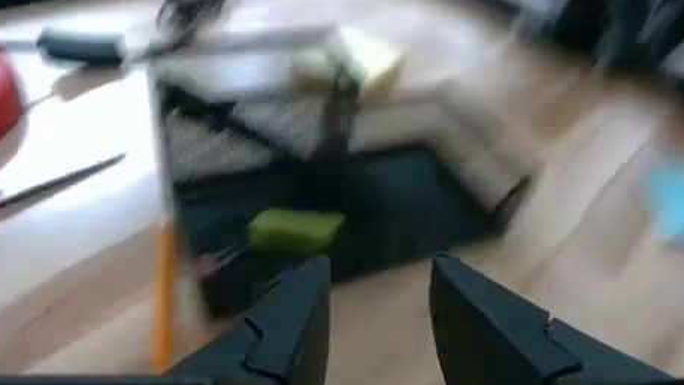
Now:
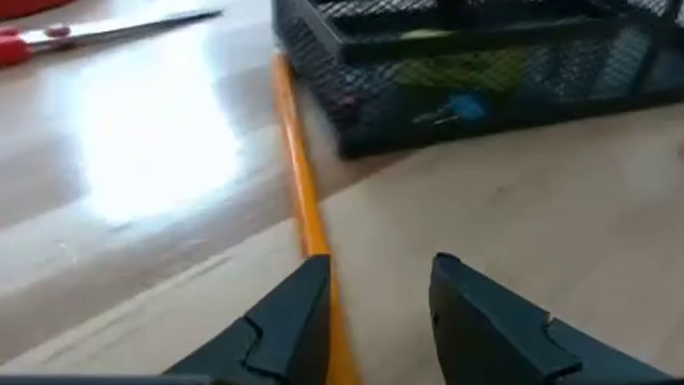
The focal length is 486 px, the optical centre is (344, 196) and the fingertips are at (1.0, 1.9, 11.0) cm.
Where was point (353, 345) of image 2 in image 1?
out of view
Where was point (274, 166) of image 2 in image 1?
[149, 337]
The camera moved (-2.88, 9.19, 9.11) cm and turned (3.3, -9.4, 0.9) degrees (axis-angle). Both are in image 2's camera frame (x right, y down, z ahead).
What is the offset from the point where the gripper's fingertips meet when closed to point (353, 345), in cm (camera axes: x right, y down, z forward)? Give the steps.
In image 1: out of view, so can't triangulate
Depth ≈ 10.7 cm
Right of the camera = (x − centre x) × depth / focal length = (353 − 344) × 10.7 / 486 = 0.2 cm
Down from the camera = (y − centre y) × depth / focal length = (345 − 196) × 10.7 / 486 = 3.3 cm
From the fingertips = (right, down, depth) − fingertips = (0.2, 3.3, 10.7) − (1.0, 1.9, 11.0) = (-0.8, 1.4, -0.3) cm
Between the fingers? maybe
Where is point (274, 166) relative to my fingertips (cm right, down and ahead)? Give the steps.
In image 1: (149, 337)
Lens distortion: small
Corrected for the turn = (149, 337) rotated by (-3.3, 9.4, -0.9) degrees = (236, 362)
Shift in y = 362 − 166 = 196 px
Pixels from centre = 362 − 196 = 166 px
Depth = (focal length × move down − pixels from centre × move ahead) / shift = (486 × 9.19 − 166 × 9.11) / 196 = (4466.34 − 1512.26) / 196 = 2954.08 / 196 = 15.1 cm
Right of the camera = (x − centre x) × depth / focal length = (274 − 344) × 15.1 / 486 = -2.2 cm
Down from the camera = (y − centre y) × depth / focal length = (166 − 196) × 15.1 / 486 = -0.9 cm
From the fingertips = (right, down, depth) − fingertips = (-2.2, -0.9, 15.1) − (1.0, 1.9, 11.0) = (-3.2, -2.8, 4.1) cm
Between the fingers? no
